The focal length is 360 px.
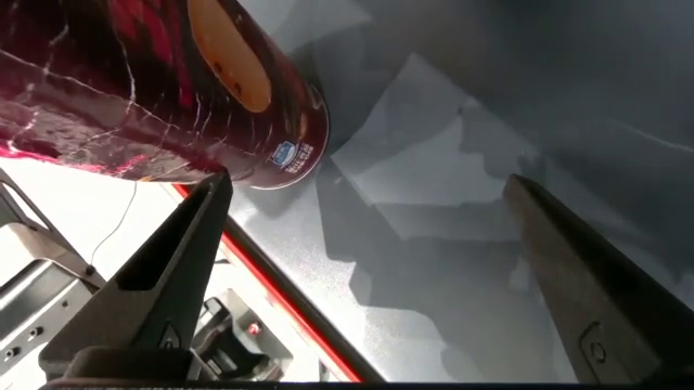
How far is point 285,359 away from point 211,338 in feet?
0.712

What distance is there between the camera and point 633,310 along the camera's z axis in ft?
0.239

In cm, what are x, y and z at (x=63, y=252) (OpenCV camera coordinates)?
(-29.0, 6.1, 36.7)

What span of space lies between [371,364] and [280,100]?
0.134 metres

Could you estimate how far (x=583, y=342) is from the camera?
8.6 centimetres

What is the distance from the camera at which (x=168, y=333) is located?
0.079 meters

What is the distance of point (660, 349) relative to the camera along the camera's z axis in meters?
0.065

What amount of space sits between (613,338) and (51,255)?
0.443 meters

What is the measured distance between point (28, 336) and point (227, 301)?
0.662 metres

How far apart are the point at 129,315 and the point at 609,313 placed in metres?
0.100

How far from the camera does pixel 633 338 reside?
7.0 cm

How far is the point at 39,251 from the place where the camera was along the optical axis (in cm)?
34.4

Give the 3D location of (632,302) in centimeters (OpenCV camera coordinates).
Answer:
(6.1, 2.3, 7.4)

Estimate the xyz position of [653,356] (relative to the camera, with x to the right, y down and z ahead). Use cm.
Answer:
(5.7, 3.0, 6.5)

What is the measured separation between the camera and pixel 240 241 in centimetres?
19.6

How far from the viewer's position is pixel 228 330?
96.9 centimetres

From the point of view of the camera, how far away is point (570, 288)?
3.58 inches
